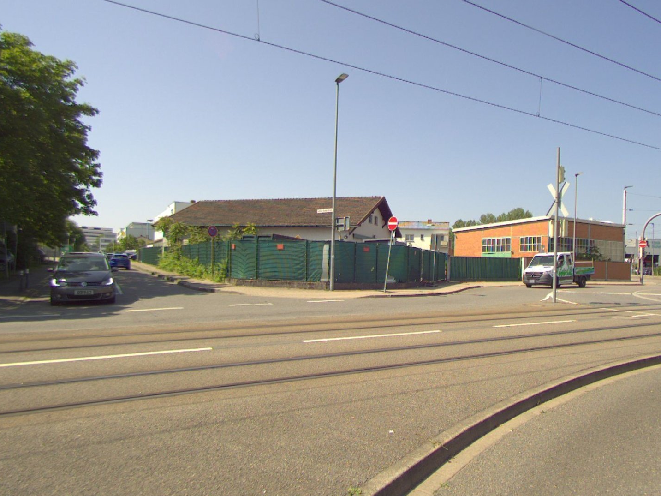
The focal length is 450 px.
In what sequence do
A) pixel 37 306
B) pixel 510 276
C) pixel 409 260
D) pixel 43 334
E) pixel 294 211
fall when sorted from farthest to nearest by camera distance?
pixel 294 211 → pixel 510 276 → pixel 409 260 → pixel 37 306 → pixel 43 334

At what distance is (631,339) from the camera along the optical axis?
7695 mm

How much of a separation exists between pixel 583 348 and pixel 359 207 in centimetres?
3422

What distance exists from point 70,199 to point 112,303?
52.2ft

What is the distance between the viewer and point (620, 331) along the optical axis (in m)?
8.71

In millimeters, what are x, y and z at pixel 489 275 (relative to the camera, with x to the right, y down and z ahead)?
(12782, 2086, 35505)

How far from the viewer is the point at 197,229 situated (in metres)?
43.0

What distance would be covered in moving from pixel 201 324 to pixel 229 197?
142 feet

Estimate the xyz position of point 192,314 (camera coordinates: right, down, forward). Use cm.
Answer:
(-337, 158, 1144)

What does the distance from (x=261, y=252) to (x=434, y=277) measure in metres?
13.1

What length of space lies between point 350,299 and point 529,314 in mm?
6459

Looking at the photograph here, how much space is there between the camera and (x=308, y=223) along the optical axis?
39695 millimetres

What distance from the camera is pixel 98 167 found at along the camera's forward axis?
31511 mm

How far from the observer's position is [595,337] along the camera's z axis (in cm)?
804

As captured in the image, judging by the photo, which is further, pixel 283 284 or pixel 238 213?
pixel 238 213

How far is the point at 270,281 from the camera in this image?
2158 centimetres

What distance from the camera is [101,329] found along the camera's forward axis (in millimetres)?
8160

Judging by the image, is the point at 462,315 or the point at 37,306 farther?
the point at 37,306

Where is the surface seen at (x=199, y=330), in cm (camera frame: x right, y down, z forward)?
(-230, 140, 819)

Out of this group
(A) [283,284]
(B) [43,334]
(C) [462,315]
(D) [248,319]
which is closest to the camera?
(B) [43,334]

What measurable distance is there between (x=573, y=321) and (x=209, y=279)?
55.7ft

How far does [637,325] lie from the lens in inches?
383
